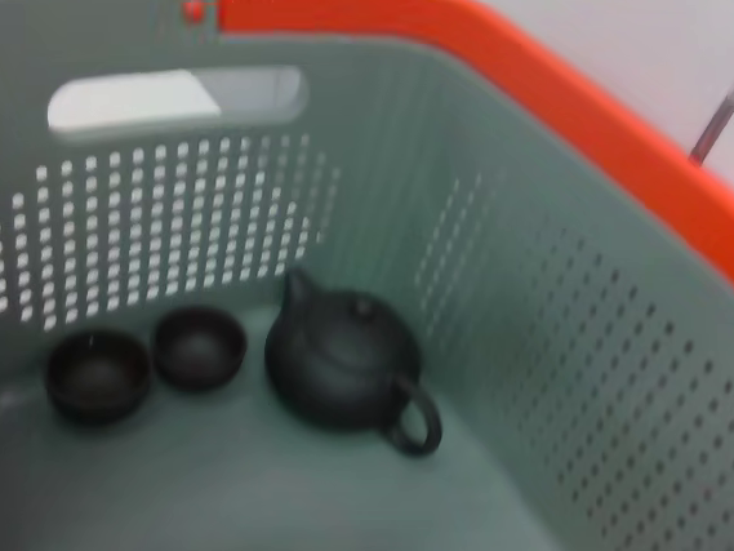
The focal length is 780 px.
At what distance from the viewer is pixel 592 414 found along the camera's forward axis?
349 mm

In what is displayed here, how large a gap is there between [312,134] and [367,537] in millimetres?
193

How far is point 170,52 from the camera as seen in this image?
0.322 meters

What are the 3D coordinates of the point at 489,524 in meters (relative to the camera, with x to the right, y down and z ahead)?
(0.059, 0.121, 0.381)

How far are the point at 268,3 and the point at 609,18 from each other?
14.6 cm

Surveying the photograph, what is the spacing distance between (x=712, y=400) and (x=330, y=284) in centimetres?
21.6

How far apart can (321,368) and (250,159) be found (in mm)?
108

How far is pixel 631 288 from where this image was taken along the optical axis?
0.317 metres

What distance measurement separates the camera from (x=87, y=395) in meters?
0.368

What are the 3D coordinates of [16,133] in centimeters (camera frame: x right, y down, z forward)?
(-13.5, -5.5, 30.4)

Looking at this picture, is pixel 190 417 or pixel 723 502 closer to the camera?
pixel 723 502

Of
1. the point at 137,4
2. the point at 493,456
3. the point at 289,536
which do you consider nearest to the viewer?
the point at 137,4

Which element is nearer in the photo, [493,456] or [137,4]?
[137,4]

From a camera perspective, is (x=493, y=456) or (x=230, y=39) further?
(x=493, y=456)

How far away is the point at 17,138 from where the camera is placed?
305 mm

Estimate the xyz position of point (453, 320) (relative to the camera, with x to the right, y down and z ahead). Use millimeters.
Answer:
(46, 24, 413)

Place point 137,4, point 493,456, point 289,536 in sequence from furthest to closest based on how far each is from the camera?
point 493,456
point 289,536
point 137,4

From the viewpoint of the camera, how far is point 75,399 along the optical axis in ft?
1.162

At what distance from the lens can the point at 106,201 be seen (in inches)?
13.78

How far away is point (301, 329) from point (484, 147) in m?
0.125

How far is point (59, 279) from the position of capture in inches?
14.10

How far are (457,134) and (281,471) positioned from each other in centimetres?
18.3

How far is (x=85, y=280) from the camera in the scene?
1.207 ft
